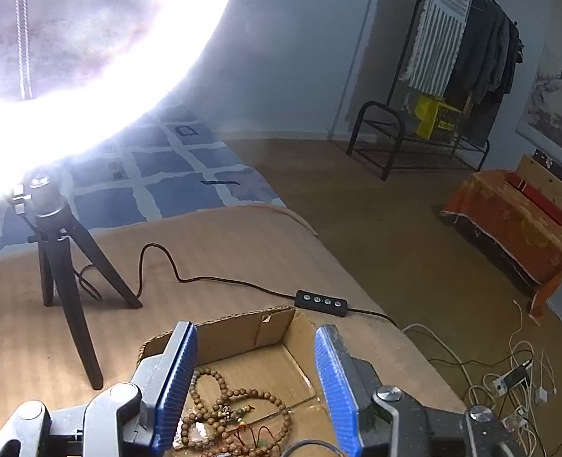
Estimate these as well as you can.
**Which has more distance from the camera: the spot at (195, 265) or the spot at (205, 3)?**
It's the spot at (195, 265).

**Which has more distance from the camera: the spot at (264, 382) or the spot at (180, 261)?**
It's the spot at (180, 261).

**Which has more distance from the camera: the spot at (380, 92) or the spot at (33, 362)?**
It's the spot at (380, 92).

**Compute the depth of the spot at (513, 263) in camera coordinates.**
49.1 inches or so.

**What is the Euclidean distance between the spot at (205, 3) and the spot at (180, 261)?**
Close to 13.3 inches.

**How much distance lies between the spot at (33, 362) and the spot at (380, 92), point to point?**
Around 91.7 inches.

